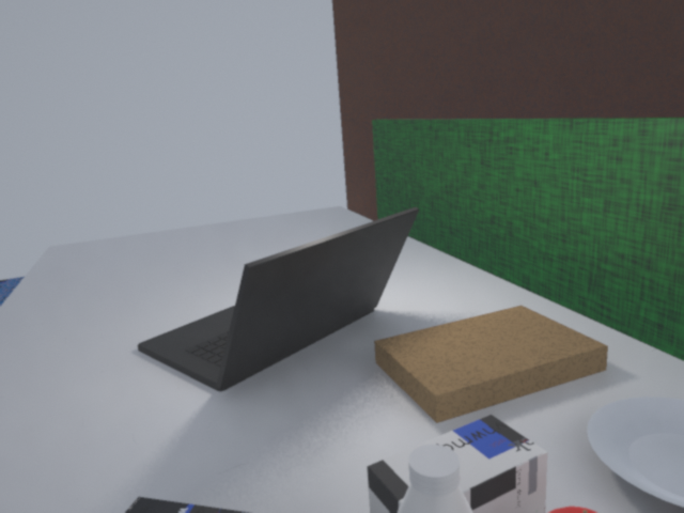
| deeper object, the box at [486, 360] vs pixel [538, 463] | the box at [486, 360] |
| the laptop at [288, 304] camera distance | 26.5 in |
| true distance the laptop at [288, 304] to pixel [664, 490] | 17.1 in |
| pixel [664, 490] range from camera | 17.9 in |
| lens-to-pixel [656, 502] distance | 17.6 in |
